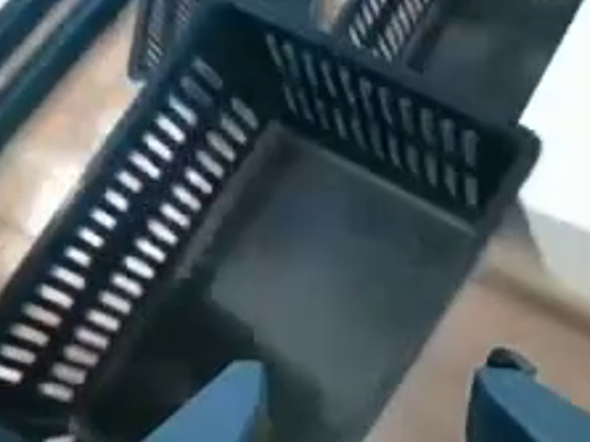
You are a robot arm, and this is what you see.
depth from camera for the spot at column 152, row 326
Roughly is fine.
16 in.
depth from camera for the spot at column 440, row 1
Roughly is fine.
19 in.
depth from camera for the spot at column 178, row 387
Roughly is fine.
15 in.
depth from camera for the spot at column 35, row 43
Roughly is fine.
23 in.
